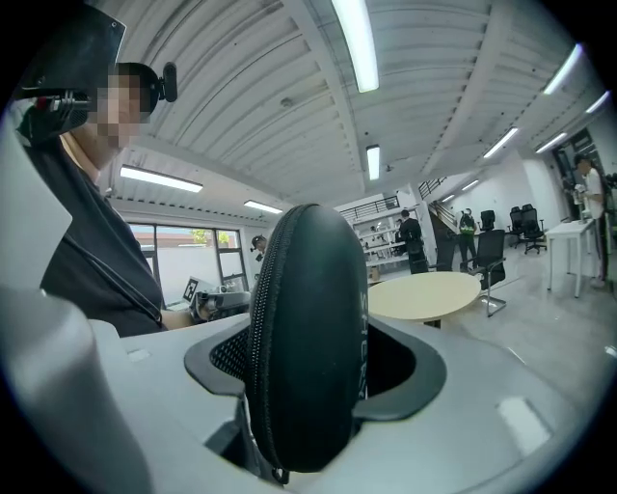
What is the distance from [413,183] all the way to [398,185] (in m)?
0.45

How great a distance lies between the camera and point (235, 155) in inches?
74.53

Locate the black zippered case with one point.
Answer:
(309, 338)

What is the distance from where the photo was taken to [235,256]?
4.53 metres

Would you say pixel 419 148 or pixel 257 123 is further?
pixel 419 148

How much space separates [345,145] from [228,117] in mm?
1830

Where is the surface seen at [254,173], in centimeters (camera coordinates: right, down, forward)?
(-103.0, -129.7, 247.8)

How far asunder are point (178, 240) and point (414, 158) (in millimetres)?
6153

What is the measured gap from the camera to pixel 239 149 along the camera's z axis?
1.78 meters

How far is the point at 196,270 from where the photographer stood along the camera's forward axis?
10.555 ft

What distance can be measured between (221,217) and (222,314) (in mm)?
4489

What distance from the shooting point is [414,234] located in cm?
286.0

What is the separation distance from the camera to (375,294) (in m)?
1.23

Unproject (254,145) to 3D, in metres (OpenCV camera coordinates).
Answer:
(-0.796, -1.408, 1.803)

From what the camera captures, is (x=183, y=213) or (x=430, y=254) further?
(x=430, y=254)

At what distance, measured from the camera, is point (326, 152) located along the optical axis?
92.41 inches

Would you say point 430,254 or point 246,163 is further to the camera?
point 430,254

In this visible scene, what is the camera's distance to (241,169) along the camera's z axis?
225.6 cm
